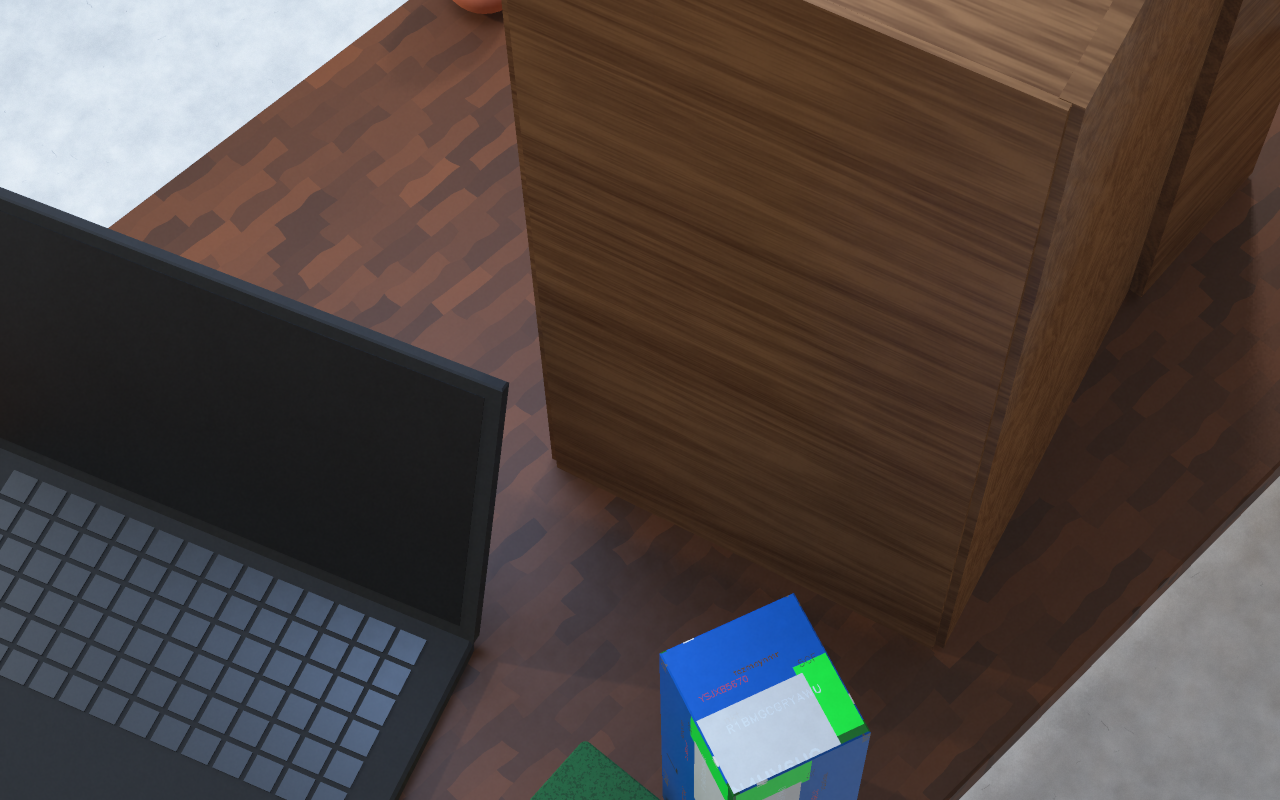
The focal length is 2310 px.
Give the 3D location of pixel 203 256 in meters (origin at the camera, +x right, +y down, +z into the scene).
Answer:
(-0.265, -0.087, 1.398)

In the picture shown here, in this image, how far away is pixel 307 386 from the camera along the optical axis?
118.8cm

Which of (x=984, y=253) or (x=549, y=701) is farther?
(x=549, y=701)

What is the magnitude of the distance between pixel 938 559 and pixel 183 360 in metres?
0.41

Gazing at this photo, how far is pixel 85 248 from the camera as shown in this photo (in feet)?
3.91

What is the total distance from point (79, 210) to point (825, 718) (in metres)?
1.51

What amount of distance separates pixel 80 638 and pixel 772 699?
0.43m

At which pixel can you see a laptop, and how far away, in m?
(223,530), 1.290 m

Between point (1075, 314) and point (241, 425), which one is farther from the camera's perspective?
point (241, 425)

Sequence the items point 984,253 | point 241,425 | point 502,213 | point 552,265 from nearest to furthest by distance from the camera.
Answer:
point 984,253 < point 552,265 < point 241,425 < point 502,213

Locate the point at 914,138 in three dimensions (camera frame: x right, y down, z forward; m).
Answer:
(0.105, -0.100, 0.882)

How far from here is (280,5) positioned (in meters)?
2.47

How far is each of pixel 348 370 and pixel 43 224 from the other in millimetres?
179

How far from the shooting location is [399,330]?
1371mm

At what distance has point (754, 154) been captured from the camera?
948 mm

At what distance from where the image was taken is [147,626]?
1.27 meters

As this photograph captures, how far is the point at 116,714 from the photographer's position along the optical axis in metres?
1.25

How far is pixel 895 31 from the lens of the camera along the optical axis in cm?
83.9
